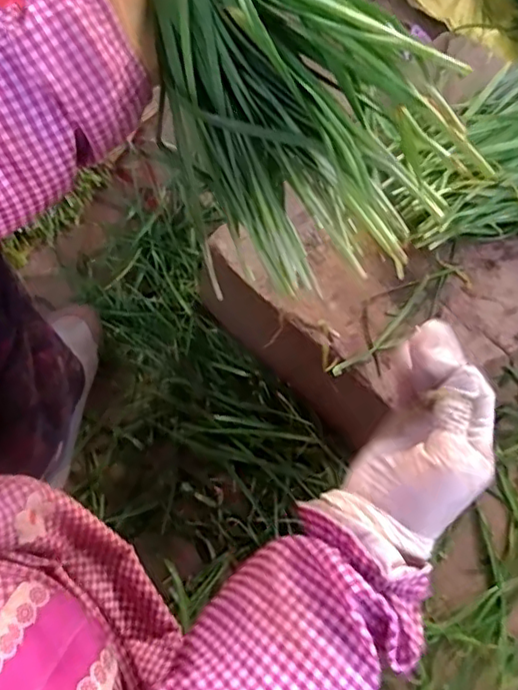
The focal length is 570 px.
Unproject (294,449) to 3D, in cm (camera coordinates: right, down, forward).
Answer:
(3.8, 12.0, 71.6)

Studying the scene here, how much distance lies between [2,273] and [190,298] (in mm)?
378

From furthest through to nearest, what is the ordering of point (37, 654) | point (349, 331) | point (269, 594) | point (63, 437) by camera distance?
point (63, 437) > point (349, 331) > point (269, 594) > point (37, 654)

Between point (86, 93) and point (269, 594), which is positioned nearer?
point (86, 93)

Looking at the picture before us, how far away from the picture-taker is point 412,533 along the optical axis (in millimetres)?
349

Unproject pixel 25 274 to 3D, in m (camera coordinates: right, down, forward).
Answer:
(-0.321, -0.100, 0.752)

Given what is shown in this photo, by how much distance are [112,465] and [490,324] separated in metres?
0.453

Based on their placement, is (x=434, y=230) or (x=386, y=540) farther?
(x=434, y=230)

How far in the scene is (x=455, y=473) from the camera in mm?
354

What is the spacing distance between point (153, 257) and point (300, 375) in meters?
0.253

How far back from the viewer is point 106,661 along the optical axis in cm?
34.0

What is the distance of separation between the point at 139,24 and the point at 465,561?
2.270ft

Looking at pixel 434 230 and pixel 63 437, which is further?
pixel 63 437

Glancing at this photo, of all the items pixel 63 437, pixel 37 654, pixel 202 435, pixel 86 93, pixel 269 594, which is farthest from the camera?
pixel 202 435

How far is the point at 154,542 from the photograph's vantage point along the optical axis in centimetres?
68.7

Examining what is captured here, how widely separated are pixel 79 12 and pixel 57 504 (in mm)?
320

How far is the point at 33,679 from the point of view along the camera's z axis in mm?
315

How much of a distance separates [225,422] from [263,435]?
0.160 feet

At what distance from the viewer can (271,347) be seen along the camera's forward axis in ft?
2.484

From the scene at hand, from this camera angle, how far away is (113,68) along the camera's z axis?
282mm

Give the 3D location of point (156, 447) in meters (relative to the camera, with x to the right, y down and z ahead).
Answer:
(-0.129, 0.121, 0.714)

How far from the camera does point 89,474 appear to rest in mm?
692

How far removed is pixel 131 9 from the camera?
28.5cm
